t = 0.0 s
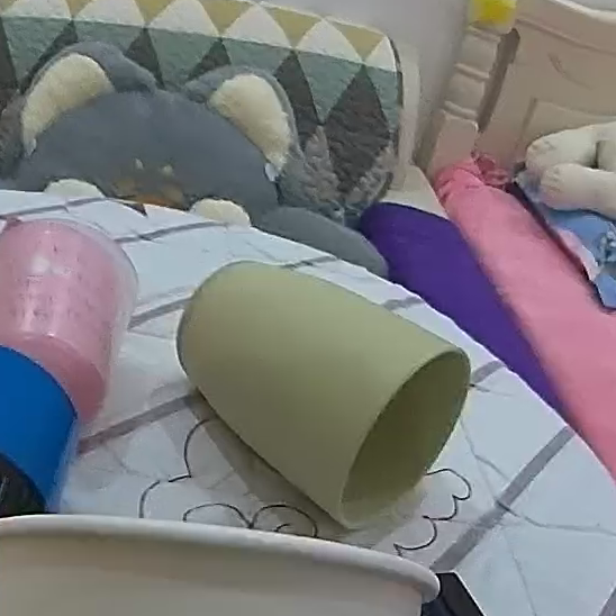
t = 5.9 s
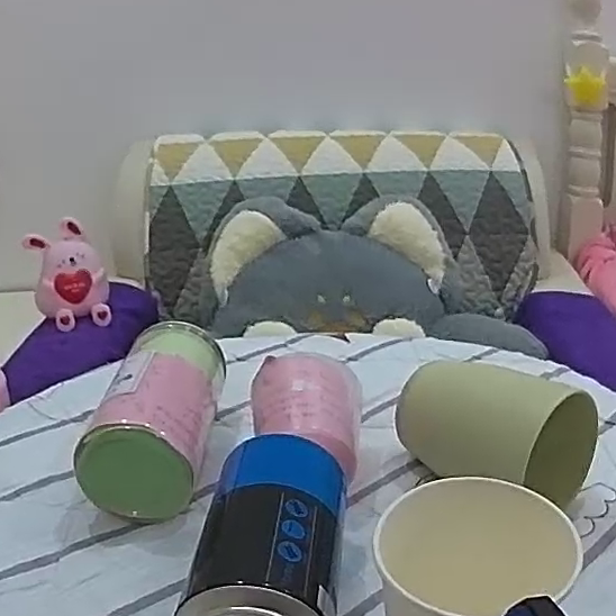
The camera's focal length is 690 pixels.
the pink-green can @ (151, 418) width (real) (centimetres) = 6.4
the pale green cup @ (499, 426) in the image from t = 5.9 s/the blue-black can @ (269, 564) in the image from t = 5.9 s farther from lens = pale green cup
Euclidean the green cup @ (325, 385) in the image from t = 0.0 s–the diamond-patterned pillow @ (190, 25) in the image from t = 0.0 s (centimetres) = 89.0
